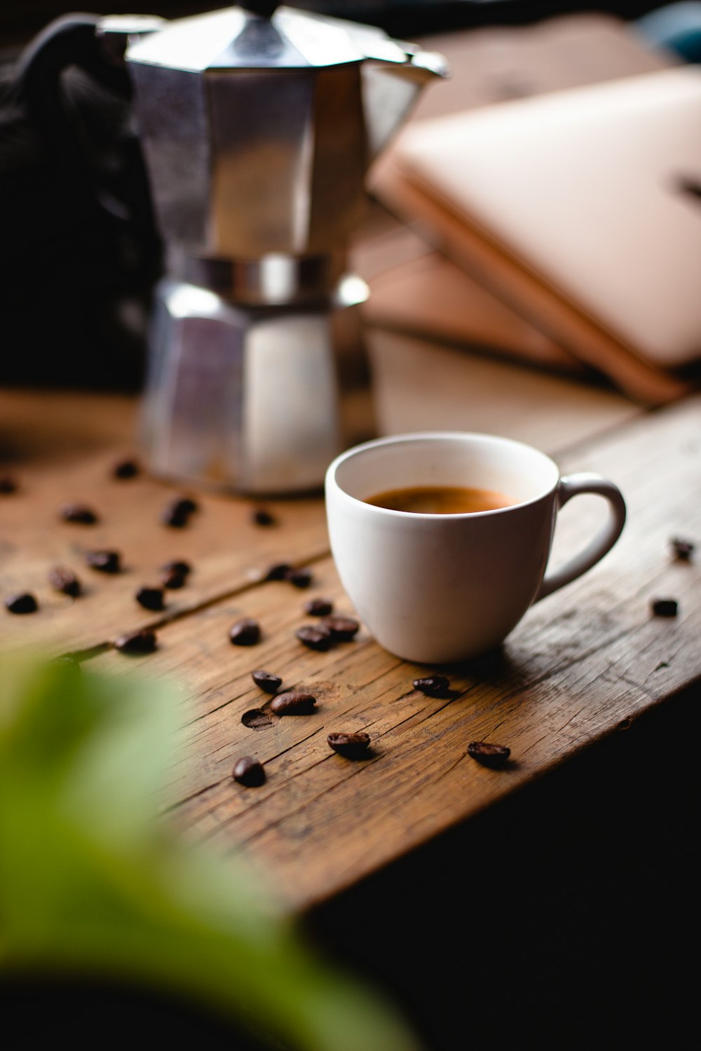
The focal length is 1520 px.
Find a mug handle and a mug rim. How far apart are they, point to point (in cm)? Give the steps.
Mug handle: at (600, 537), depth: about 43.7 cm
Mug rim: at (438, 437), depth: about 44.3 cm
Gap across the image: about 5.5 cm
Depth gap = 44.3 - 43.7 = 0.6 cm
Total distance = sqrt(gap across the image^2 + depth gap^2) = sqrt(5.5^2 + 0.6^2) = 5.5 cm
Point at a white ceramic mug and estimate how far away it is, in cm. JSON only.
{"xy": [453, 552], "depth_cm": 39.4}
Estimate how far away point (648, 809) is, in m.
0.479
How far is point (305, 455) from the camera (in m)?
0.541
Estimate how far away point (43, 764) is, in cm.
21.5
